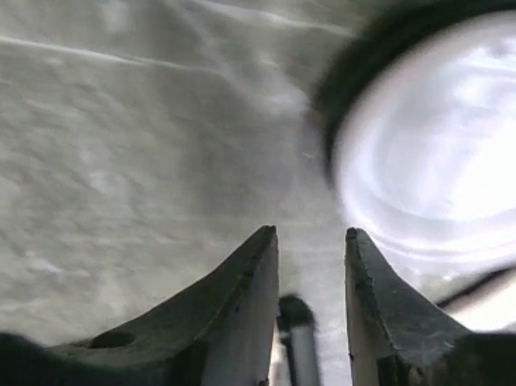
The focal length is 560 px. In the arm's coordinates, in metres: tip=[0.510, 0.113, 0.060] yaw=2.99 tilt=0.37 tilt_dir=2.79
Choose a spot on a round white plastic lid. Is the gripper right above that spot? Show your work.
Round white plastic lid: at (498, 142)
Where the gripper would land: (264, 126)
Gap right in the picture: about 0.075 m
Gap up in the picture: about -0.016 m
Picture right, in the arm's axes = (cos(yaw), sin(yaw)) = (cos(2.99), sin(2.99)) = (-0.989, 0.151)
Picture up, in the arm's axes = (-sin(yaw), cos(yaw)) = (-0.151, -0.989)
Move = gap right * picture right + gap up * picture up = 0.075 * (-0.989, 0.151) + (-0.016) * (-0.151, -0.989) = (-0.072, 0.027) m
Goal = tip + move = (0.510, 0.113) + (-0.072, 0.027) = (0.438, 0.140) m
Length of the move = sqrt((-0.072)^2 + 0.027^2) = 0.077 m
Lined up (within 0.02 m)? 0.077 >= 0.02, so no
